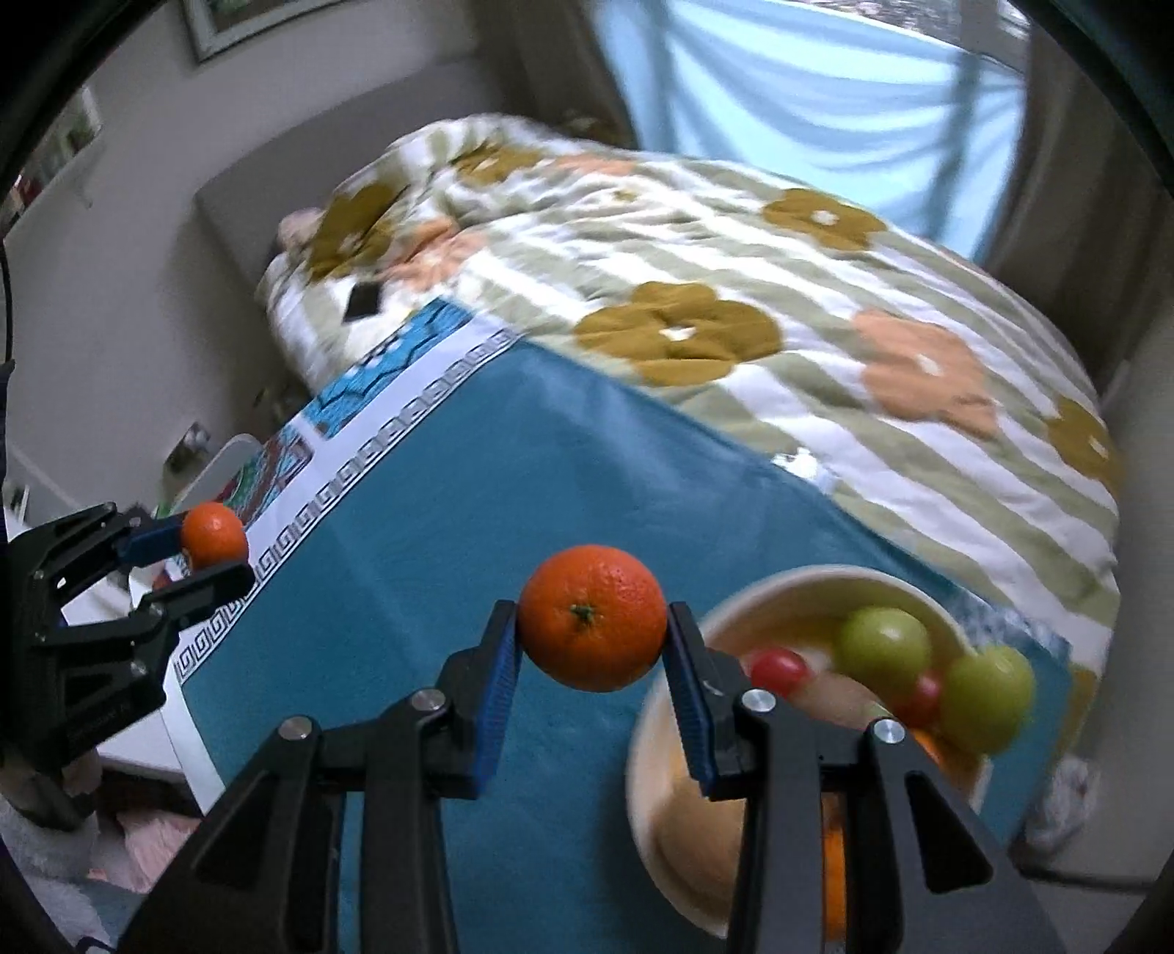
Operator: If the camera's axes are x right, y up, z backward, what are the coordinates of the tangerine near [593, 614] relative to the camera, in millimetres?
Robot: (1, -27, -103)
